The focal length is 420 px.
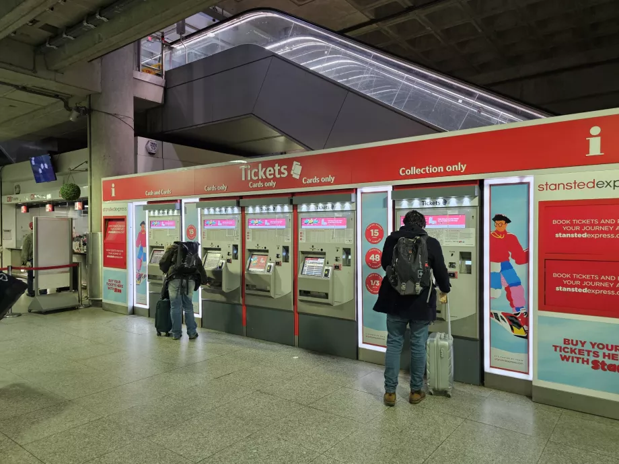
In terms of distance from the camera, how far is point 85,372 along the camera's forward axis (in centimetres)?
445

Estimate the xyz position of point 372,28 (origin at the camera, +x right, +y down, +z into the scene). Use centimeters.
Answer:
(224, -726, 1488)

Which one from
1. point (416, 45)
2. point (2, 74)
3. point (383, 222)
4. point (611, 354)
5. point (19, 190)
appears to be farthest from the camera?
point (416, 45)

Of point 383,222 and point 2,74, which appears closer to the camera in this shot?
point 383,222

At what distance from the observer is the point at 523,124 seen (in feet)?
12.5

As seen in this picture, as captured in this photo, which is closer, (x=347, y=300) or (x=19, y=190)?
(x=347, y=300)

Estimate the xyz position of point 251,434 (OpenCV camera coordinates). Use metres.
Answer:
(-0.43, 1.50, 3.09)

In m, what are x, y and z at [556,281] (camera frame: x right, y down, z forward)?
(2.17, 0.43, 3.65)

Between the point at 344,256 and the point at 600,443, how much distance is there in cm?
288

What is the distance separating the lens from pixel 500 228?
401 centimetres

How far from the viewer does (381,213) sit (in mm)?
4750

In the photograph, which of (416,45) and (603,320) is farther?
(416,45)

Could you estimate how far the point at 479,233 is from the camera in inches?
163

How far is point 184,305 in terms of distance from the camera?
580 centimetres

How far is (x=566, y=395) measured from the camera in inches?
141

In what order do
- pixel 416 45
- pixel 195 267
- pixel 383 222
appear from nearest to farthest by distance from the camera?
pixel 383 222 → pixel 195 267 → pixel 416 45

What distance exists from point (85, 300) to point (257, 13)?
281 inches

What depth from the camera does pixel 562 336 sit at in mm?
3602

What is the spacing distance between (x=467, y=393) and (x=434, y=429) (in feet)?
3.04

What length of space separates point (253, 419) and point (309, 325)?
6.72 feet

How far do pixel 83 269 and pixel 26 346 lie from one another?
5.44 meters

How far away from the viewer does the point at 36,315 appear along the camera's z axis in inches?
295

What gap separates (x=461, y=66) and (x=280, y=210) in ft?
45.9
